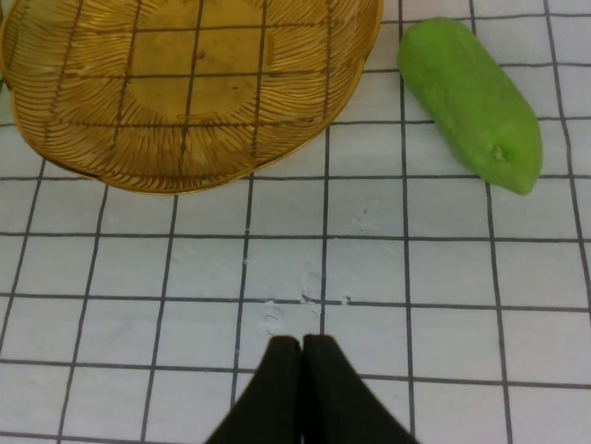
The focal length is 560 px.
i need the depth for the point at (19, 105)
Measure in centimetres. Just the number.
35.7
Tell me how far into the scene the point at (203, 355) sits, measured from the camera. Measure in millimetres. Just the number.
318
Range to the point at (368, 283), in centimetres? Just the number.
32.4
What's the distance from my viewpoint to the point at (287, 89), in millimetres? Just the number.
379
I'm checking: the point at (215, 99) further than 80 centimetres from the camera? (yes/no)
no
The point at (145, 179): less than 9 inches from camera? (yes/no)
no
